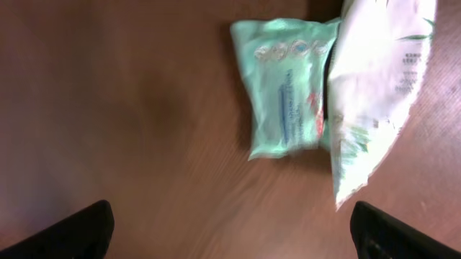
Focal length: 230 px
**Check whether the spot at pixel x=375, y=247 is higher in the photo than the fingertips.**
No.

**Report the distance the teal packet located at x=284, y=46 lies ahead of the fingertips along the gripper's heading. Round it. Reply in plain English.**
The along-axis distance from the fingertips to the teal packet located at x=284, y=46 works out to 12 centimetres.

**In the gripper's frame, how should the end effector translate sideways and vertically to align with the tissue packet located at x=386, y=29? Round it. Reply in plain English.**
The sideways and vertical offset from the gripper's axis to the tissue packet located at x=386, y=29 is 11 centimetres right and 7 centimetres up.

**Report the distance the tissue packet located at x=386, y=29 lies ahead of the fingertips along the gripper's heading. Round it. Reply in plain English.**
The along-axis distance from the fingertips to the tissue packet located at x=386, y=29 works out to 10 centimetres.

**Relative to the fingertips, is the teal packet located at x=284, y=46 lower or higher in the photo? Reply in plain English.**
In the photo, the teal packet located at x=284, y=46 appears higher than the fingertips.

